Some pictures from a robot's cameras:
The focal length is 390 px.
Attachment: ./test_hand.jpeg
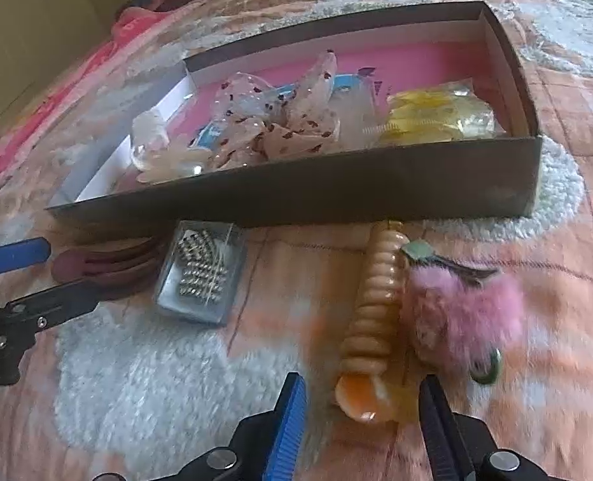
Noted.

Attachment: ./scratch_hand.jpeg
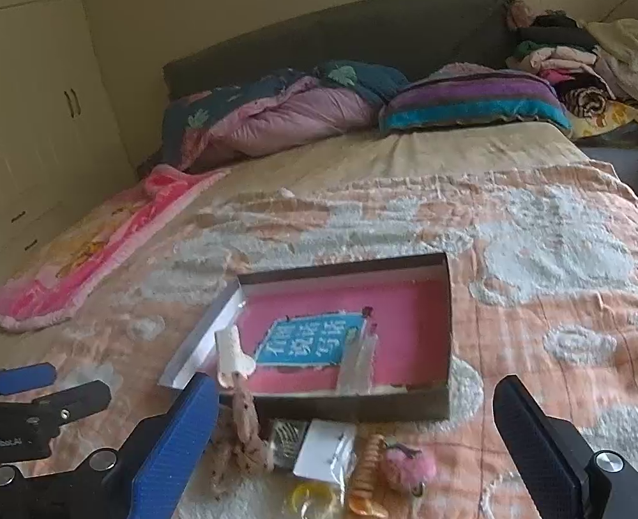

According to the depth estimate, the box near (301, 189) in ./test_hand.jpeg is 16.7 cm from the camera.
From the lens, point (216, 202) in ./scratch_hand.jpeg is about 108.7 cm away.
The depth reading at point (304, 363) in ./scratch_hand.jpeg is 41.5 cm.
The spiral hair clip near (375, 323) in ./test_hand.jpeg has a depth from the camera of 13.0 cm.
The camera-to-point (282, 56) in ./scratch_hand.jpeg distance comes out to 207.2 cm.
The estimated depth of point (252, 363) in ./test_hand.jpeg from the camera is 15.3 cm.
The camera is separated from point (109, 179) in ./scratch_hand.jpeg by 271.2 cm.
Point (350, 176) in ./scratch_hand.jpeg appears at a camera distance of 97.4 cm.
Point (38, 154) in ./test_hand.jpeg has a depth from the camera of 53.6 cm.
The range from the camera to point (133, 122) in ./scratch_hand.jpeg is 270.2 cm.
